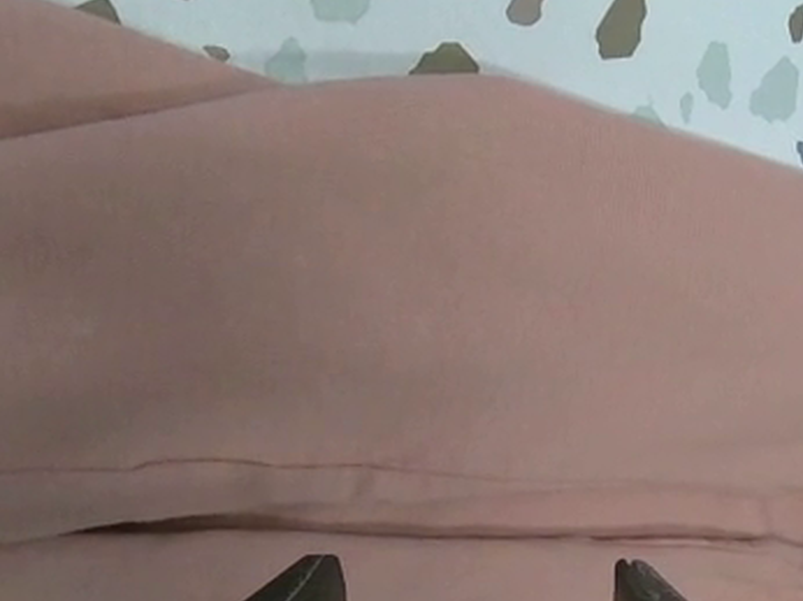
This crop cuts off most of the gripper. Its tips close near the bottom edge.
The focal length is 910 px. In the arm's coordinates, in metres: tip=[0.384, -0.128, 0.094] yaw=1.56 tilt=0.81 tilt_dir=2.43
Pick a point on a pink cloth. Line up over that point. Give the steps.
Pink cloth: at (488, 339)
Spot straight below the gripper: (298, 459)
Error right in the image ~ 0.050 m
Error up in the image ~ 0.024 m
Image right, in the arm's axes = (cos(yaw), sin(yaw)) = (cos(1.56), sin(1.56)) = (0.011, 1.000)
Image up, in the arm's axes = (-sin(yaw), cos(yaw)) = (-1.000, 0.011)
Move = error right * image right + error up * image up = 0.050 * (0.011, 1.000) + 0.024 * (-1.000, 0.011) = (-0.023, 0.050) m
Goal = tip + move = (0.384, -0.128) + (-0.023, 0.050) = (0.361, -0.078) m
Distance to move = sqrt((-0.023)**2 + 0.050**2) = 0.055 m
Lined up already (within 0.02 m)? 0.055 >= 0.02, so no
